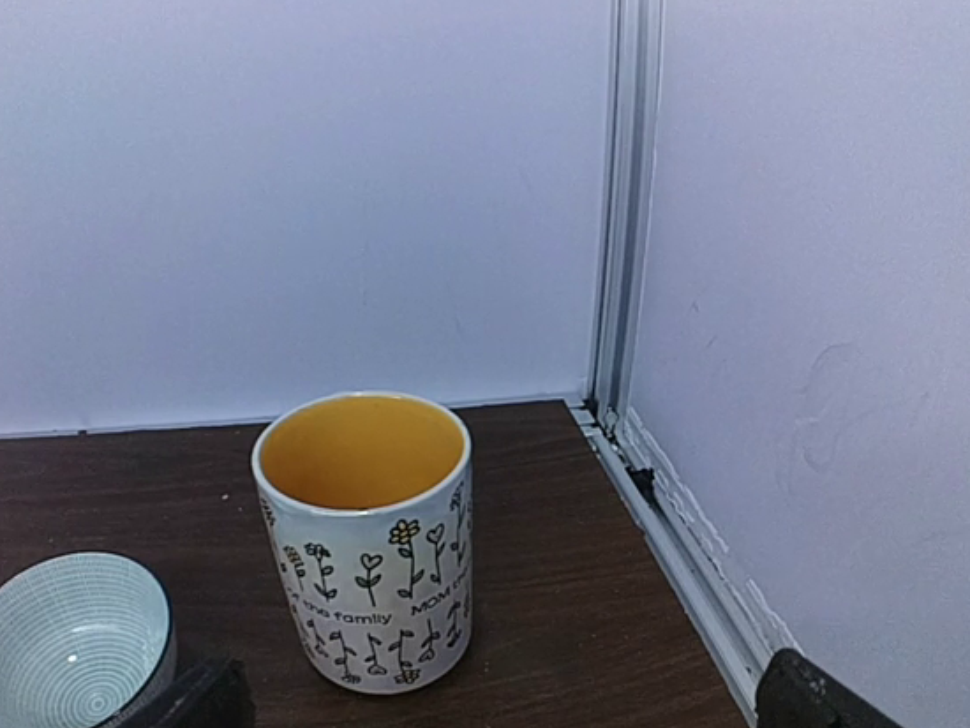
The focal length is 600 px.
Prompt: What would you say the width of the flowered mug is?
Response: 0.079 m

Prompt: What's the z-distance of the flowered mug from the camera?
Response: 0.276 m

